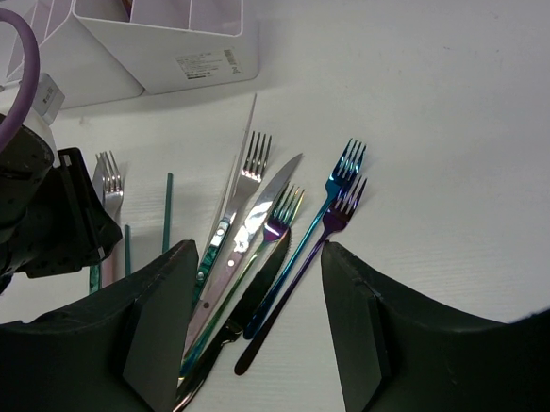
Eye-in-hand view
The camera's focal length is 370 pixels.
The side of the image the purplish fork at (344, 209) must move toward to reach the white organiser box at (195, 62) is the left.
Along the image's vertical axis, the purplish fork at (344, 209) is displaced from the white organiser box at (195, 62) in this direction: down.
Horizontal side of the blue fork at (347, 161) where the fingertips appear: left
